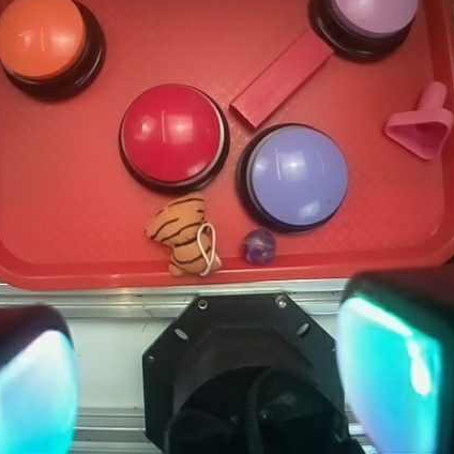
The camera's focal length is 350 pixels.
**Question:** Zoomed in at the bottom of this image and scrolling up, which of the purple marble or the orange button seen at <44, 39> comes into view first?
**Answer:** The purple marble

**Question:** If this photo were flipped horizontally, left to right, would the orange button seen at <44, 39> be on the left or right side of the blue-violet button seen at <293, 177>?
**Answer:** Right

**Question:** The blue-violet button seen at <293, 177> is not as close as the red button seen at <173, 132> to which side edge of the photo, right or left?
**Answer:** Left

**Question:** Suppose someone rolled the purple marble directly at the red button seen at <173, 132>. Would it head toward the right or left of the photo?
**Answer:** Left

**Question:** Which side of the purple marble, left or right from the camera's view, can a gripper come in from sideways with no risk of bumping the orange button seen at <44, 39>?
**Answer:** Right

